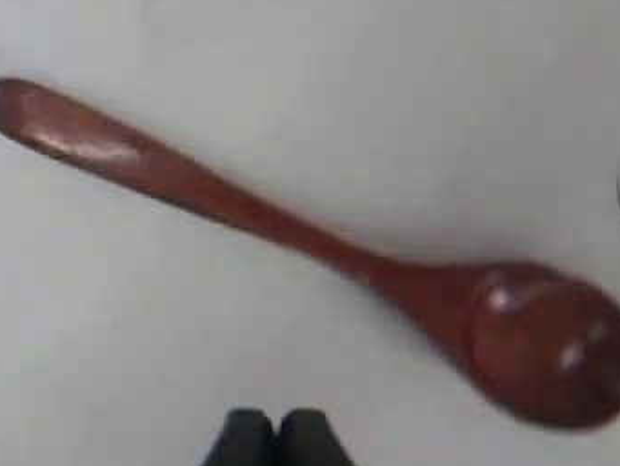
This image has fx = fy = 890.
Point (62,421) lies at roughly 22.6cm from the camera.
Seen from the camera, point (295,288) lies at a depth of 23.4cm.
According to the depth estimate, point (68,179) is 22.1cm from the camera.
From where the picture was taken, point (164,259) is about 22.7cm away.
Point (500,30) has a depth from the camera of 23.7cm.
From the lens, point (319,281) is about 23.5cm away.
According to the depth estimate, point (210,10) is 22.3cm from the camera.
